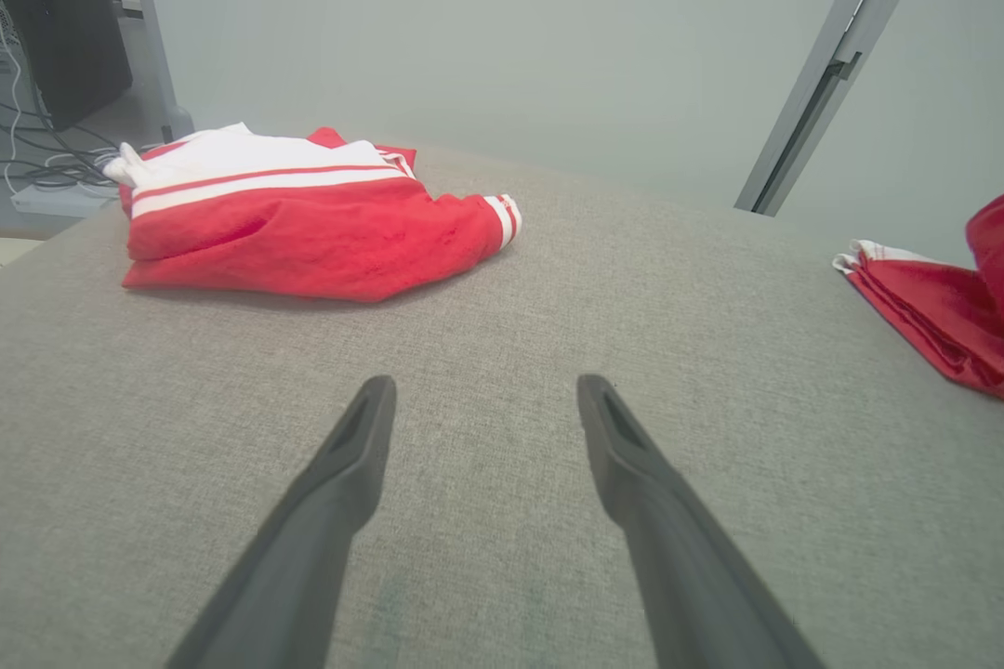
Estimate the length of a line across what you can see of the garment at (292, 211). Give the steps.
Actual size ≈ 19.5 cm
Edge pixels: (124, 201), (521, 225)
Apparent size = √((521 − 124)² + (225 − 201)²) = 398 px
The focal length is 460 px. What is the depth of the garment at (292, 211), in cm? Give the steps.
Distance from the camera = focal length × actual size ÷ apparent size = 460 × 19.5 ÷ 398 = 22.5 cm
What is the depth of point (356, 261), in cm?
21.5
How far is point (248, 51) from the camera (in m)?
0.698
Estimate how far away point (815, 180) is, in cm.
65.9
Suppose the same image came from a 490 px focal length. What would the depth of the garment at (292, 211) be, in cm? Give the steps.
Distance from the camera = focal length × actual size ÷ apparent size = 490 × 19.5 ÷ 398 = 24.0 cm
